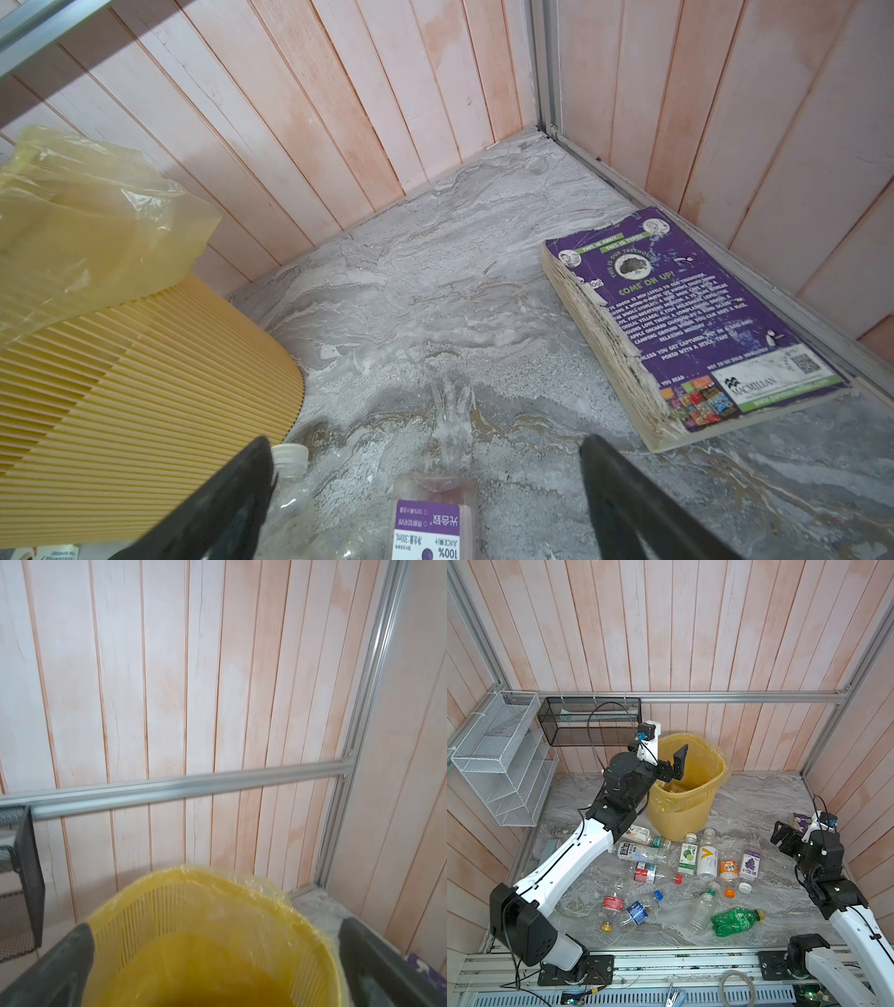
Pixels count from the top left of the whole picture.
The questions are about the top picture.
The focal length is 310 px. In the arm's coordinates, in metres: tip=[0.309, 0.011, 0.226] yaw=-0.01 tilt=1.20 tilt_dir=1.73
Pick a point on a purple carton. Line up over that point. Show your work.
Purple carton: at (431, 524)
Where the gripper would land: (530, 515)
Error right in the image ≈ -0.067 m
Error up in the image ≈ -0.005 m
Image right, in the arm's axes = (cos(yaw), sin(yaw)) = (cos(-0.01), sin(-0.01)) = (1.000, -0.010)
Image up, in the arm's axes = (-sin(yaw), cos(yaw)) = (0.010, 1.000)
Move = error right × image right + error up × image up = -0.067 × (1.000, -0.010) + (-0.005) × (0.010, 1.000) = (-0.067, -0.004) m
Goal = tip + move = (0.309, 0.011) + (-0.067, -0.004) = (0.242, 0.007) m
Distance to move = √((-0.067)² + (-0.004)²) = 0.067 m
Lined up before moving (within 0.02 m)? 0.067 ≥ 0.02, so no
